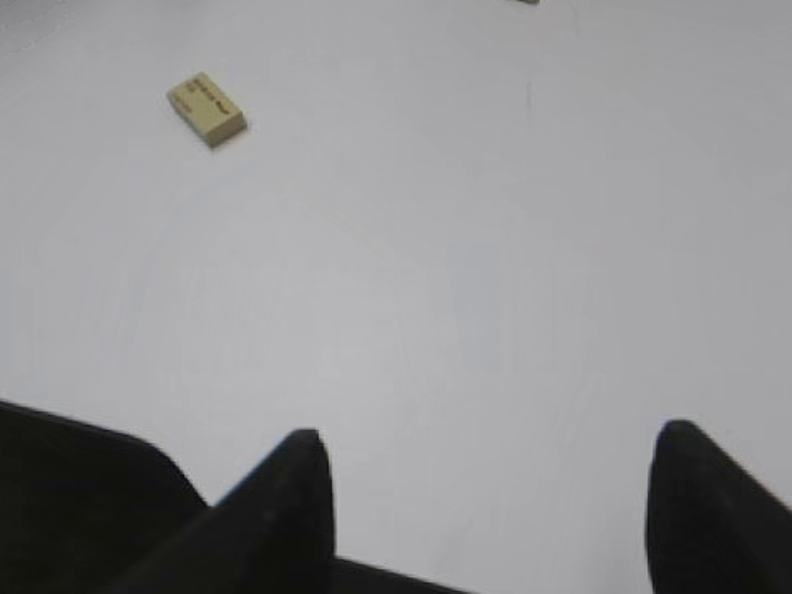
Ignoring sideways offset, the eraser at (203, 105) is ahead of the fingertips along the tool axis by 289mm.
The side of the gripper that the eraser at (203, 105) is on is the left.
